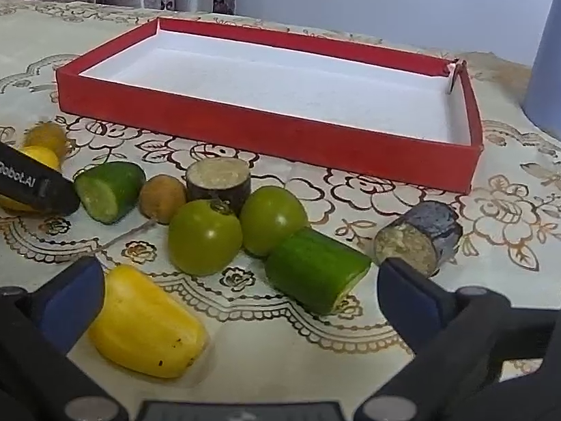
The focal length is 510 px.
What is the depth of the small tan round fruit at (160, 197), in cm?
28.1
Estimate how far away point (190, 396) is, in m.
0.17
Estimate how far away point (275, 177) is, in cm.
32.3
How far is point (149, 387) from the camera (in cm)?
17.6
